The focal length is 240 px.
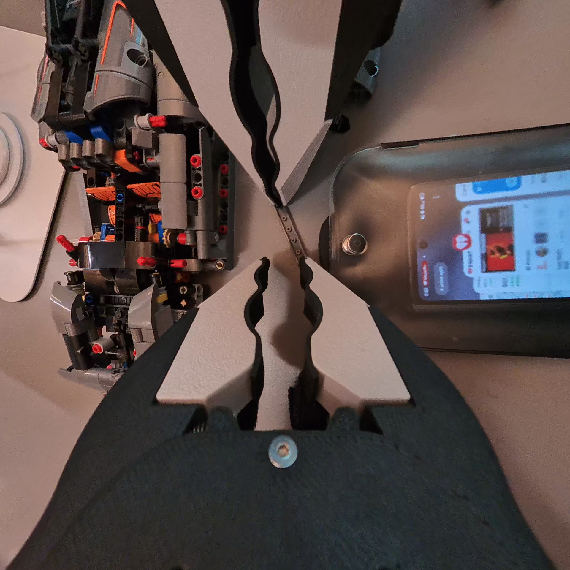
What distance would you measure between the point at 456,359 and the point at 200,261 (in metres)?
0.165

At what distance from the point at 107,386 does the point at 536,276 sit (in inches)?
9.67

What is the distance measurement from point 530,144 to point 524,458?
0.163 m

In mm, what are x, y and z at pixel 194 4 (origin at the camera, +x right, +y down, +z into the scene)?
(-29, -88, 75)

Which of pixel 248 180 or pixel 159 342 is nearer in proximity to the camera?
pixel 159 342

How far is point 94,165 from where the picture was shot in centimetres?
13.5

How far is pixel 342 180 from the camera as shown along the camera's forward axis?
133 millimetres

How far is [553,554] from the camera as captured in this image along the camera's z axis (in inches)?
4.99

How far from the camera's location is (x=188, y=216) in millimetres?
136

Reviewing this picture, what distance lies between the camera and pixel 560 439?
12.5 cm

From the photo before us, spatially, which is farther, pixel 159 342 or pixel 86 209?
pixel 86 209

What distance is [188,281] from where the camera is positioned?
0.557ft

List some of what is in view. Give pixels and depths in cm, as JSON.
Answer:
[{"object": "lit screen", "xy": [493, 240], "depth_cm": 11.7}, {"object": "pale flat board", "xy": [24, 215], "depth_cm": 21.1}, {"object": "thin grey Lego strip", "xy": [290, 231], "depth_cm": 15.8}, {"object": "dark tray", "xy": [370, 200], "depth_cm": 13.0}]

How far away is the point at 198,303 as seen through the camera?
0.157 meters

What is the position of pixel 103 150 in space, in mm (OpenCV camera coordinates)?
(-93, -69, 122)

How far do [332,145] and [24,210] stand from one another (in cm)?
26.7

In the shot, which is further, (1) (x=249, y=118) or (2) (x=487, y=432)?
(2) (x=487, y=432)

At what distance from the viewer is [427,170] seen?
12.4 cm
